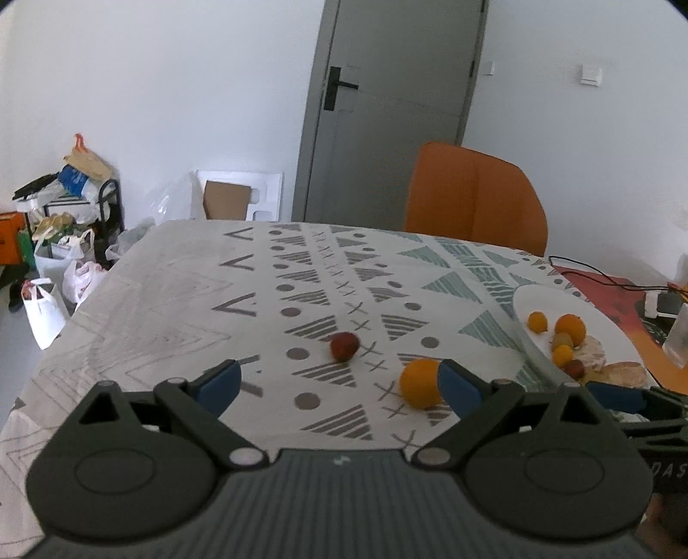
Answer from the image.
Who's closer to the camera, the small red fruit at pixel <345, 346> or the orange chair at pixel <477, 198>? The small red fruit is nearer the lens.
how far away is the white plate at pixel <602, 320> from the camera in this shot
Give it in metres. Roughly 0.327 m.
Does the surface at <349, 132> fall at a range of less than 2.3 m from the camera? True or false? true
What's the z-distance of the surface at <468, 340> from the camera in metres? About 0.302 m.
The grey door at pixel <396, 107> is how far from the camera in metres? Somewhere near 1.471 m.
